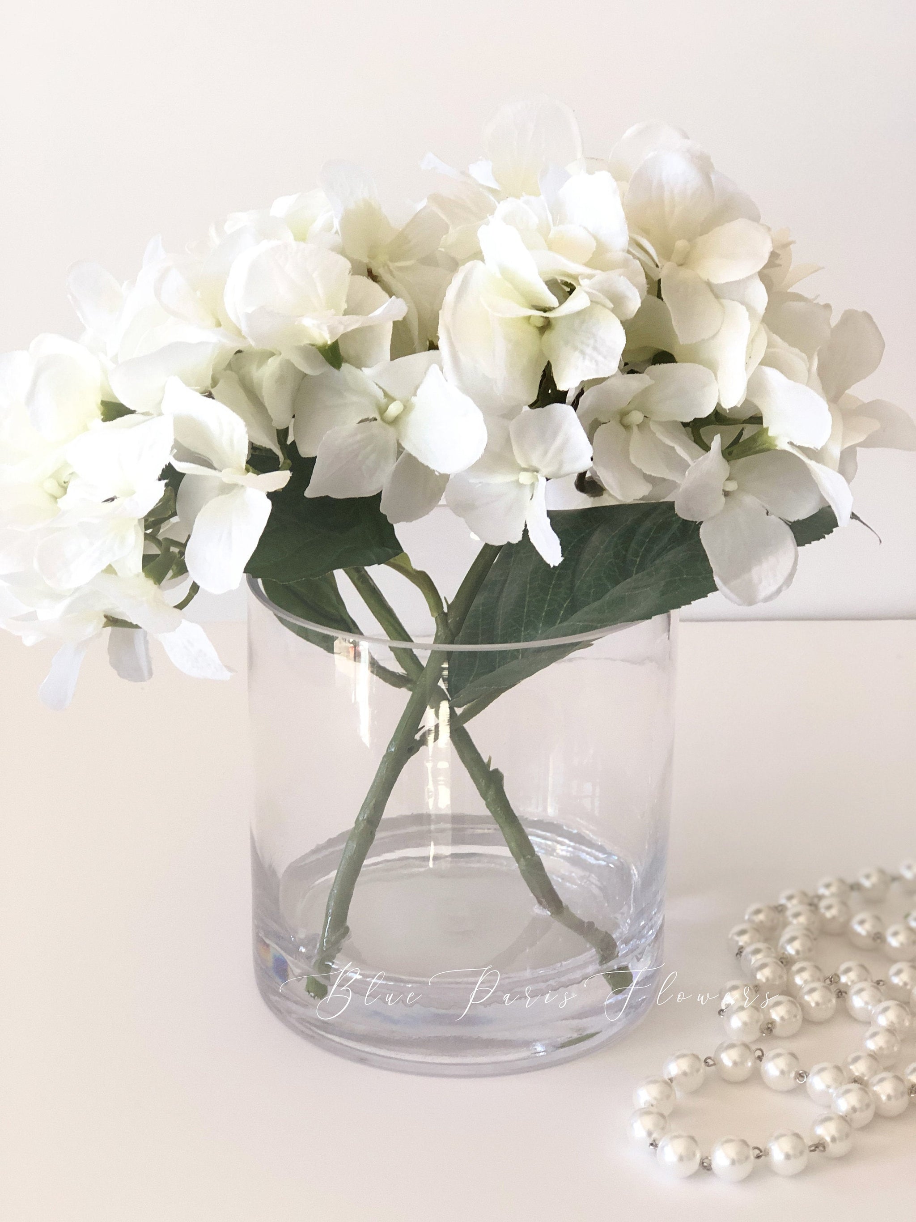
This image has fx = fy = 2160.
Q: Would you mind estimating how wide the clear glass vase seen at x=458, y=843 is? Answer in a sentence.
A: The real width of the clear glass vase seen at x=458, y=843 is roughly 13.2 centimeters.
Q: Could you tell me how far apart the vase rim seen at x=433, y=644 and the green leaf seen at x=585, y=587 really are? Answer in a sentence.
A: The vector from the vase rim seen at x=433, y=644 to the green leaf seen at x=585, y=587 has a length of 4.5 centimeters.
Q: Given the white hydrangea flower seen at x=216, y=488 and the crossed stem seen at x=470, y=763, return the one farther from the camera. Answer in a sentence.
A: Checking the white hydrangea flower seen at x=216, y=488 against the crossed stem seen at x=470, y=763, the farther from the camera turns out to be the crossed stem.
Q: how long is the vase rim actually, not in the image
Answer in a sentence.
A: The length of the vase rim is about 11.9 centimeters.
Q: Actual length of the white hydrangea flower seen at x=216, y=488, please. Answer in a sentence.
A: The estimate for the length of the white hydrangea flower seen at x=216, y=488 is 4.8 centimeters.
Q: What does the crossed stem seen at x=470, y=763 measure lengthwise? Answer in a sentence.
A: In the real world, the longest dimension of the crossed stem seen at x=470, y=763 is about 13.9 centimeters.
